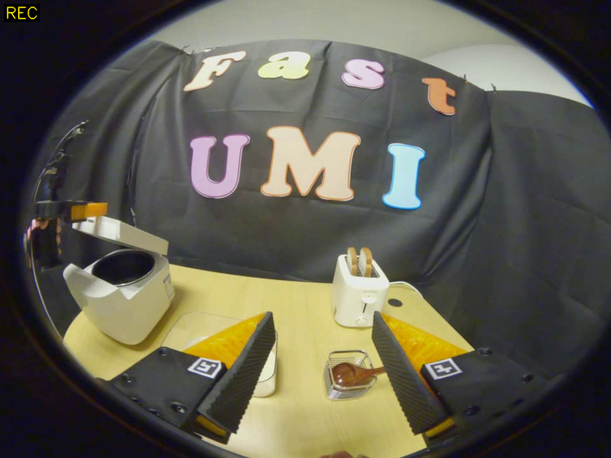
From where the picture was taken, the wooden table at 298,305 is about 579mm away.
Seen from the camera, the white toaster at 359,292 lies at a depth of 449mm.
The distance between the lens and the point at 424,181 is 722mm.
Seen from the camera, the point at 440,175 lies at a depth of 708mm.
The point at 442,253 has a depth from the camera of 739mm.
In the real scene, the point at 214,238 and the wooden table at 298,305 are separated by 490mm, point to point.
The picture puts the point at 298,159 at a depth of 725mm.
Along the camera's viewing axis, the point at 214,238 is 813mm out.
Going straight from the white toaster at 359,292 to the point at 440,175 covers 686mm.
